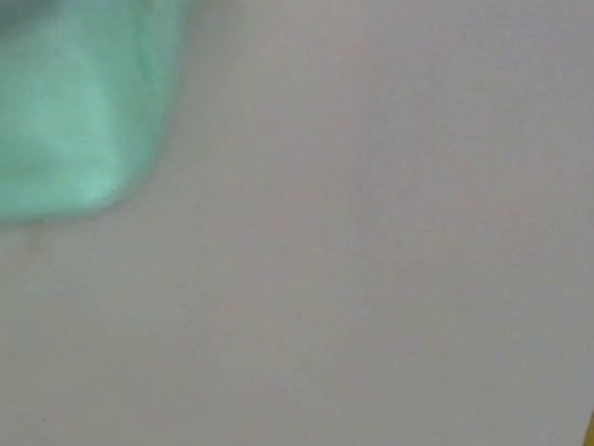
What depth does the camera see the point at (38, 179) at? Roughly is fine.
10 inches.

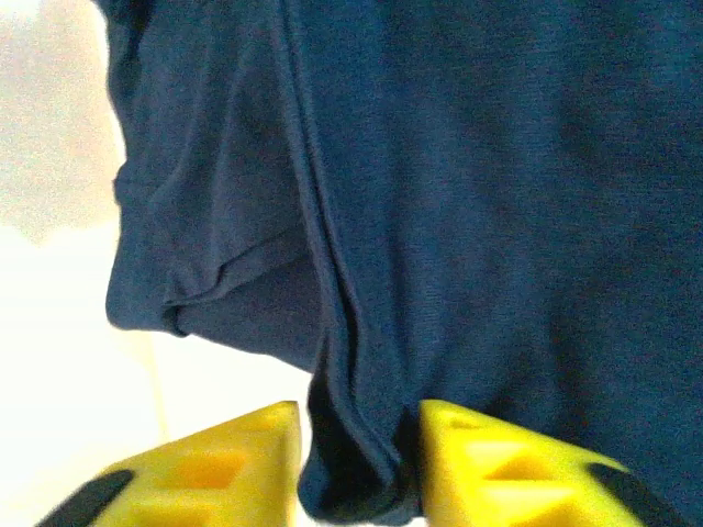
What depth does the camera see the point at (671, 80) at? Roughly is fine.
3 inches.

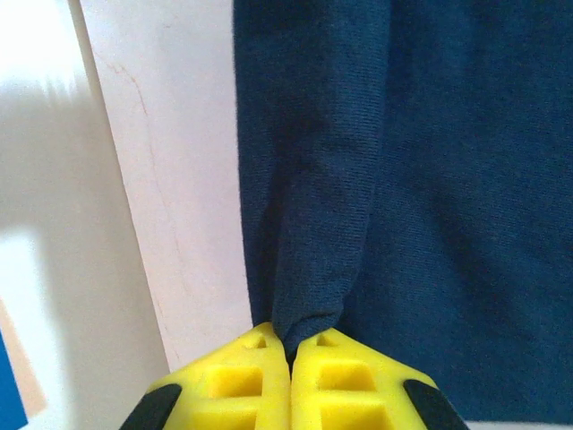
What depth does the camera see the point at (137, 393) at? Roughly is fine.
15 inches.

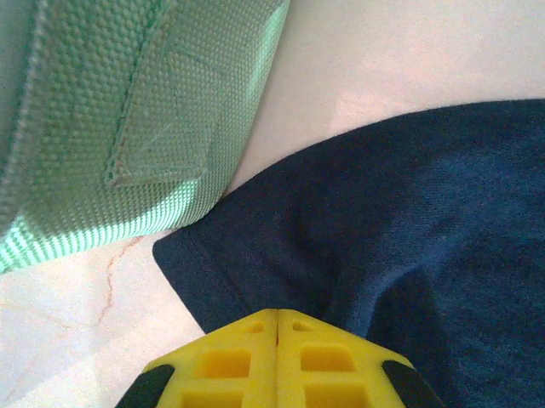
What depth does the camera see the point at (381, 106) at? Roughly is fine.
4 inches.

